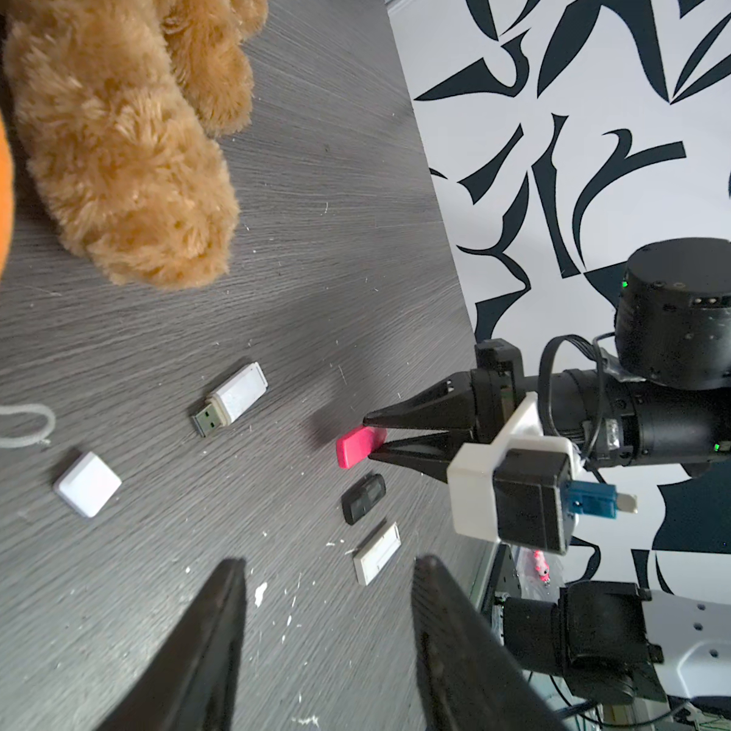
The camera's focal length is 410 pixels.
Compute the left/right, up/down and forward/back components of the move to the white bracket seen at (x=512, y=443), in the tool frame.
Right 8.7 centimeters; down 3.2 centimeters; forward 8.8 centimeters
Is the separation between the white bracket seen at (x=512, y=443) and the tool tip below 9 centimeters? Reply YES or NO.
NO
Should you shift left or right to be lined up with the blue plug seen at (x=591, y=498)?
Right
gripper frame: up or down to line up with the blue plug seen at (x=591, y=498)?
Down
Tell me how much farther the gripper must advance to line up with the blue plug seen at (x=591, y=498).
5.9 centimeters
